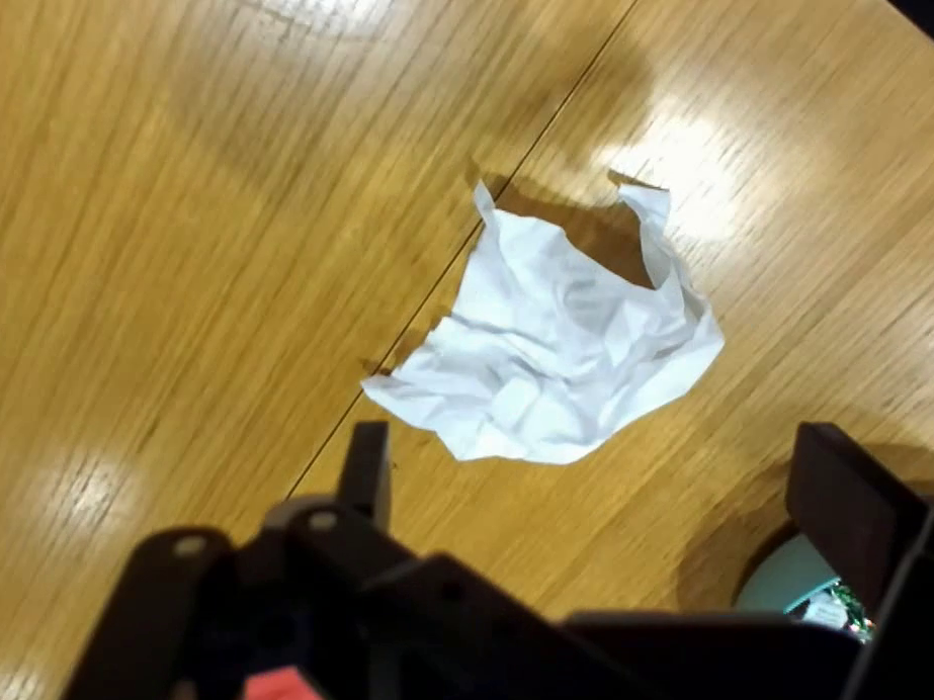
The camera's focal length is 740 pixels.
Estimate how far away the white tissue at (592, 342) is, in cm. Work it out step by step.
Real size ~ 11.4 cm
Opposite edges: (466, 269), (681, 395)
Size in the image = sqrt((681 - 466)**2 + (395 - 269)**2) = 249 px
Depth = focal length * real size / size in the image = 740 * 11.4 / 249 = 33.9 cm
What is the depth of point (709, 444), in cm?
37.7
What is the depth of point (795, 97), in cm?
30.4
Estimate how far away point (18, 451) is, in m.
0.417
